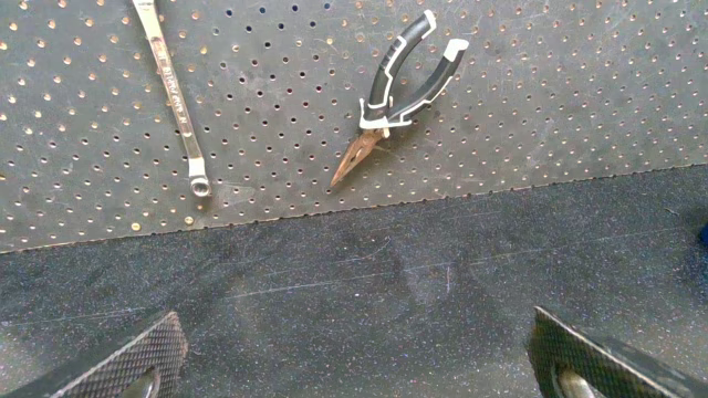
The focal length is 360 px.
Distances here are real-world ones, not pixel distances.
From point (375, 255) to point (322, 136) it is 4.8 inches.
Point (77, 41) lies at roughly 10.7 inches from the camera.
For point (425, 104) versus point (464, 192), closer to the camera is point (425, 104).
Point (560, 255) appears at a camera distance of 12.4 inches.
